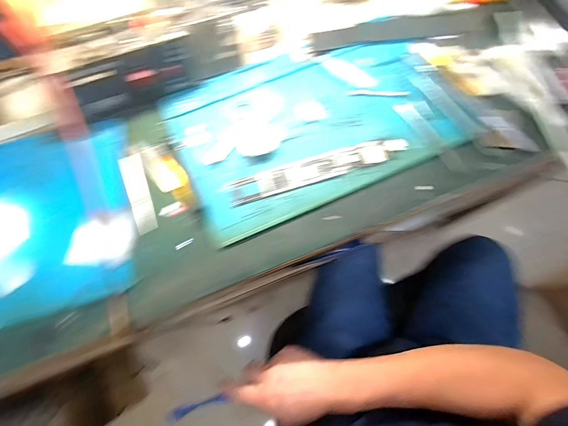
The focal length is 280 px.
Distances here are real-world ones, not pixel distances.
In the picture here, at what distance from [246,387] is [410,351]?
0.215 meters

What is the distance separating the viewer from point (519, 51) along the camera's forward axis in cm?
40.4

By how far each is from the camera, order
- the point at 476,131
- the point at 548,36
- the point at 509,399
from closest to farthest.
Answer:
the point at 509,399 → the point at 476,131 → the point at 548,36

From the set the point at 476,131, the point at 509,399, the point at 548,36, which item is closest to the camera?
the point at 509,399

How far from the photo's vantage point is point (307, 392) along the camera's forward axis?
0.347m

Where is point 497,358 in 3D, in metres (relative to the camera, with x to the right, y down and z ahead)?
(0.237, 0.163, 0.309)

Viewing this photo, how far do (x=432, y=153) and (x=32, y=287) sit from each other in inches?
20.14

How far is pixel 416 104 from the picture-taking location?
1.240 feet

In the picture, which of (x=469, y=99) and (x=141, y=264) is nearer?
(x=141, y=264)

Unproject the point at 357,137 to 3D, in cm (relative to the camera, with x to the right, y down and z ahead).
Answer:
(9.9, -10.2, 37.3)

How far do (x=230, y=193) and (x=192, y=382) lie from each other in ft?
3.582

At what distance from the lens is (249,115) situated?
383mm

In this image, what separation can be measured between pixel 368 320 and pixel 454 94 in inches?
15.53

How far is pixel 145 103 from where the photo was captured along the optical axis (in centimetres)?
39.4

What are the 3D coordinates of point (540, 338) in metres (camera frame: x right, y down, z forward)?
(0.911, 0.448, 0.986)

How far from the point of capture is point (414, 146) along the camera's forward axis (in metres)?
0.356

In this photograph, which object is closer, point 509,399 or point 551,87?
point 509,399

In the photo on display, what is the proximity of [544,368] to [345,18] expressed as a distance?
54.3cm

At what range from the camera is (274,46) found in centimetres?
43.1

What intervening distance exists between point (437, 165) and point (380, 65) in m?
0.173

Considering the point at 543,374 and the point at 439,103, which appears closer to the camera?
the point at 543,374

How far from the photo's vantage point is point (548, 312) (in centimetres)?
92.7

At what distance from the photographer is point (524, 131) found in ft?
1.144
